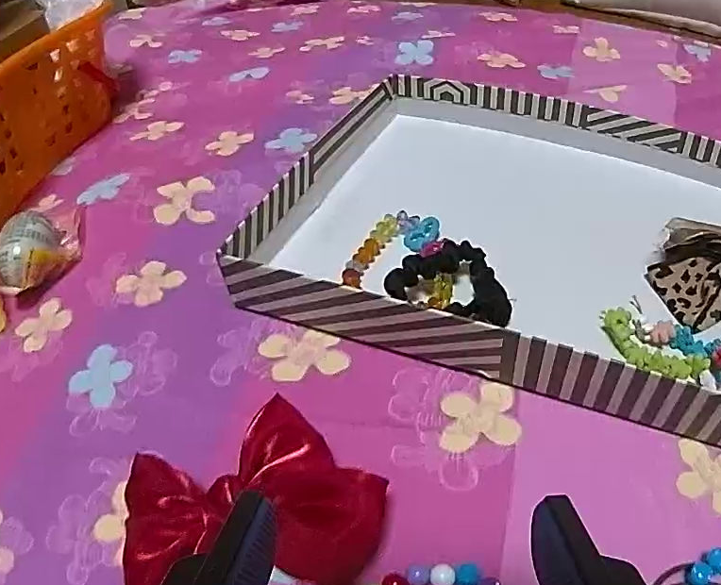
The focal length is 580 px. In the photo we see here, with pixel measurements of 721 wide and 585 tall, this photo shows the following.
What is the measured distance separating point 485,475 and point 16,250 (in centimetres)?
29.9

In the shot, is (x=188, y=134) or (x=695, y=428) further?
(x=188, y=134)

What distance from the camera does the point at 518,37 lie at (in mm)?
585

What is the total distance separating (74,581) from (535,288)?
10.36 inches

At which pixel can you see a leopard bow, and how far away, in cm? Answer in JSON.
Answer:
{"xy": [691, 292], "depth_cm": 28.2}

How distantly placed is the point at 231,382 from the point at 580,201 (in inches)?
9.28

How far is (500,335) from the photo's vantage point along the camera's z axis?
9.05 inches

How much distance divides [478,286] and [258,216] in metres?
0.121

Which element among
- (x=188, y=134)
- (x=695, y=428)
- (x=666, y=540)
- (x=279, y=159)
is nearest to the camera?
(x=666, y=540)

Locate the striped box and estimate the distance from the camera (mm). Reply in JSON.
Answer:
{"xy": [371, 319], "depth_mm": 261}

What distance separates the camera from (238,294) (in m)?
0.297

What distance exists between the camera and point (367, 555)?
20.3 cm

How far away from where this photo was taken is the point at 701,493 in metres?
0.203

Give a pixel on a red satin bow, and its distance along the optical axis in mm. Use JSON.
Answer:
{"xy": [305, 479], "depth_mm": 204}

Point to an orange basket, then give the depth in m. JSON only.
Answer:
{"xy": [2, 129], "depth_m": 0.388}

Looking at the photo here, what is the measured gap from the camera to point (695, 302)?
27.6cm

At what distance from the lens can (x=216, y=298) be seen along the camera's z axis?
316 mm

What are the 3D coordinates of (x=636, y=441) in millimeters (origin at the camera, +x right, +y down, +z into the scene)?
(119, 62, 226)

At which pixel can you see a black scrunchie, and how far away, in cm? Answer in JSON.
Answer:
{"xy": [484, 300], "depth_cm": 27.9}

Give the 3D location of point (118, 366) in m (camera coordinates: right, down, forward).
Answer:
(-0.127, 0.036, 0.286)

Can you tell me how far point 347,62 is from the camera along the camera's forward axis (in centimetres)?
54.8

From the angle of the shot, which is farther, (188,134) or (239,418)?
(188,134)
